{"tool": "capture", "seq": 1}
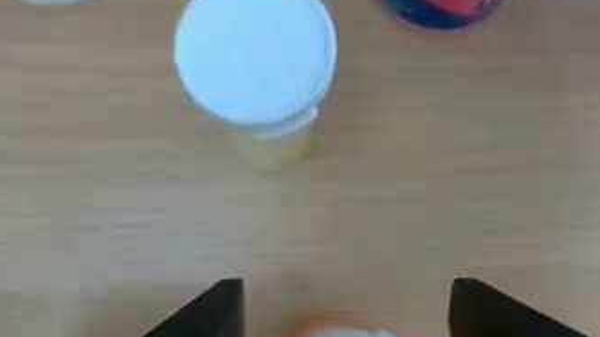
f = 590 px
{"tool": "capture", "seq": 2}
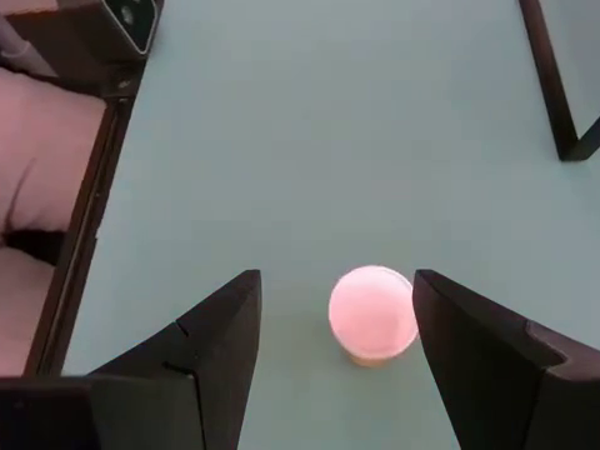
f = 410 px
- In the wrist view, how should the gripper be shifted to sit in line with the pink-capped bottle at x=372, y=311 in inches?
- 0.3 in right / 0.3 in down
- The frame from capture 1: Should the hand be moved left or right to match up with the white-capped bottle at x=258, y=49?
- left
